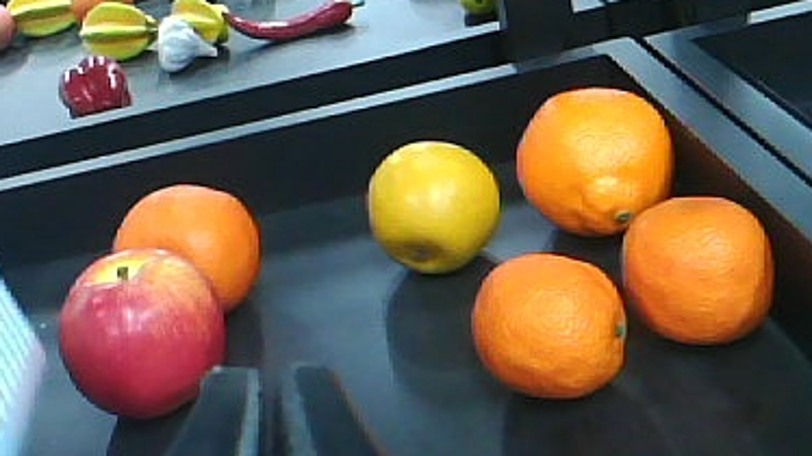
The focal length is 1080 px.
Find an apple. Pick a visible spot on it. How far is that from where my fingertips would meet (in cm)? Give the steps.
Where the fingertips would meet: pixel (264, 446), depth: about 12.0 cm
Apple: pixel (142, 326), depth: about 59.0 cm
Forward = object depth - fingertip depth = 59.0 - 12.0 = 47.0 cm
Right of the fingertips: about -6.7 cm
Down from the fingertips: about 5.2 cm
Total distance = sqrt(forward^2 + right^2 + down^2) = sqrt(47.0^2 + (-6.7)^2 + 5.2^2) = 47.8 cm
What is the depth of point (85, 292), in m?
0.610
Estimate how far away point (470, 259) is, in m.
0.681
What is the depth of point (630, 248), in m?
0.564
